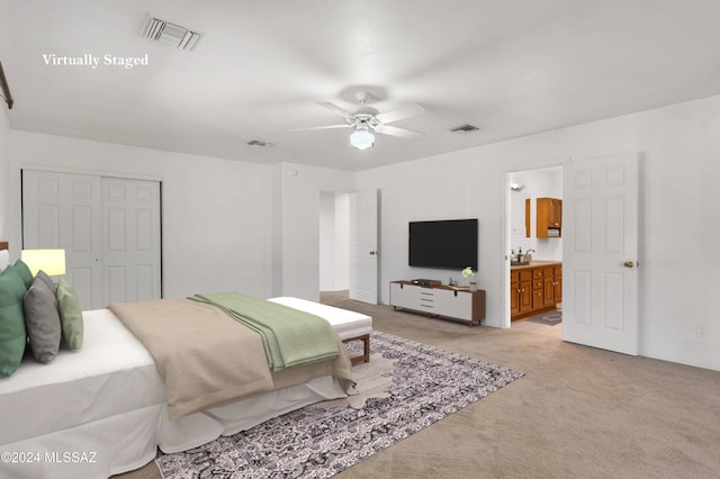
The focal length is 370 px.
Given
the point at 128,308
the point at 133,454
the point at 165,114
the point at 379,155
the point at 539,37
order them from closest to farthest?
1. the point at 133,454
2. the point at 539,37
3. the point at 128,308
4. the point at 165,114
5. the point at 379,155

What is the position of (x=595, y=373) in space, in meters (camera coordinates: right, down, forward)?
(2.11, 1.20, 3.32)

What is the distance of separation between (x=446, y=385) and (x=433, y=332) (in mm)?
1747

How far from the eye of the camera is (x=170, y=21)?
2172mm

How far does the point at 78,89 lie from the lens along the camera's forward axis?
3.15 metres

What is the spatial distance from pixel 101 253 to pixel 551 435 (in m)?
5.45

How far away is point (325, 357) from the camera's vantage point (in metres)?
2.62

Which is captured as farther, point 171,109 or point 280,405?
point 171,109

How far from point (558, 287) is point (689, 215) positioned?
9.87 feet

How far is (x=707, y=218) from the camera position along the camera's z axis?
11.3ft

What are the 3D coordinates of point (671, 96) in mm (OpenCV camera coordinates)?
(2818, -1299, 3367)

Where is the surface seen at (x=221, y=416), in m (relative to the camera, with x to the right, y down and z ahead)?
(-0.85, 1.09, 2.28)

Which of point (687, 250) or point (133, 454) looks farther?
point (687, 250)

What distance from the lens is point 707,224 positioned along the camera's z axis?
136 inches

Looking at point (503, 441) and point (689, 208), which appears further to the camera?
point (689, 208)

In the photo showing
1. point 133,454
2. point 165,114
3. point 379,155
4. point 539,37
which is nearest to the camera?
point 133,454

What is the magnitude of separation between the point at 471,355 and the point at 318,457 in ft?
7.24

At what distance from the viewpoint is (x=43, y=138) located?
4.55 metres

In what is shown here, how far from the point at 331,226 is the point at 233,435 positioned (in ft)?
21.8

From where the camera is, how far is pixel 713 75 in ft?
9.64

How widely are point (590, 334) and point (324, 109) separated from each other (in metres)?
3.76

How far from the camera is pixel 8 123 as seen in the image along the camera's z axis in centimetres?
408

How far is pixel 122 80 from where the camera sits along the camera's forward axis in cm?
296
